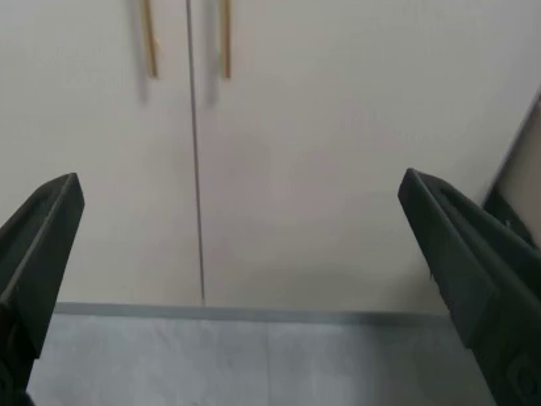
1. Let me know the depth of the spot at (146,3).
approx. 16.1in
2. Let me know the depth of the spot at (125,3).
approx. 17.3in
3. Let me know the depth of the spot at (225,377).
approx. 31.0in
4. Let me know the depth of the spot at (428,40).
approx. 19.4in
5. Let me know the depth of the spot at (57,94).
approx. 19.5in
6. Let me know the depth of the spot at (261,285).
approx. 29.3in
